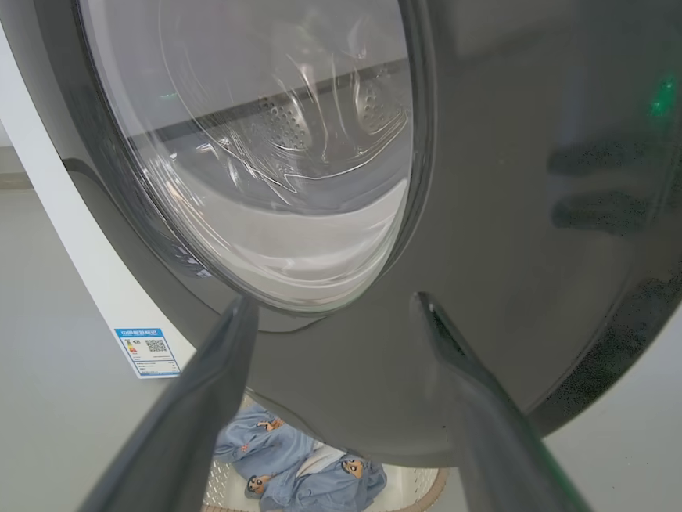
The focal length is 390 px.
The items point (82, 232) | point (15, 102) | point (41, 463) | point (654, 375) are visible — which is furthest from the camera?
point (654, 375)

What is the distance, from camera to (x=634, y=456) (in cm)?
50.6

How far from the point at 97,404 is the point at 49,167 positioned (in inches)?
15.02

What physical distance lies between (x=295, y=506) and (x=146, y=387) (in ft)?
1.06

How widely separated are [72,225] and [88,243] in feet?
0.09

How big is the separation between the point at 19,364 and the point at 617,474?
0.92 m

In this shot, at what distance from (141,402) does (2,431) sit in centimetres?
19.7

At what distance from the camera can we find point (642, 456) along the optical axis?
19.90 inches

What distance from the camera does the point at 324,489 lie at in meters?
0.42

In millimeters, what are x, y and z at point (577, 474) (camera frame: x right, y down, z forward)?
(302, 280, 493)

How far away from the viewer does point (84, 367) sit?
64.5 centimetres

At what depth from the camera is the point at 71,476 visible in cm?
50.5

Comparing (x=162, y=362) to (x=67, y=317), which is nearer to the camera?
(x=162, y=362)

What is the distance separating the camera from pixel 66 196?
405 mm

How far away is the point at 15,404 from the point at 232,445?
15.74 inches

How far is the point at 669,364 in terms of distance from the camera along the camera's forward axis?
62.0 cm

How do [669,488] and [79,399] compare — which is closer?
[669,488]

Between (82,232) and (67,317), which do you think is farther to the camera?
(67,317)

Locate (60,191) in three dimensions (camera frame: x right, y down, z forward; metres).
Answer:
(-0.296, -0.068, 0.402)

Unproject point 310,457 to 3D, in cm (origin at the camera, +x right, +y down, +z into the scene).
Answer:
(-3.2, 22.0, 43.0)

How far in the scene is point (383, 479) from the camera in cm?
47.0

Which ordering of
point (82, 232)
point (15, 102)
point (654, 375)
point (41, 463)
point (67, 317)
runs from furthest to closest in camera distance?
1. point (67, 317)
2. point (654, 375)
3. point (41, 463)
4. point (82, 232)
5. point (15, 102)

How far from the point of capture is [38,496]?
484 mm
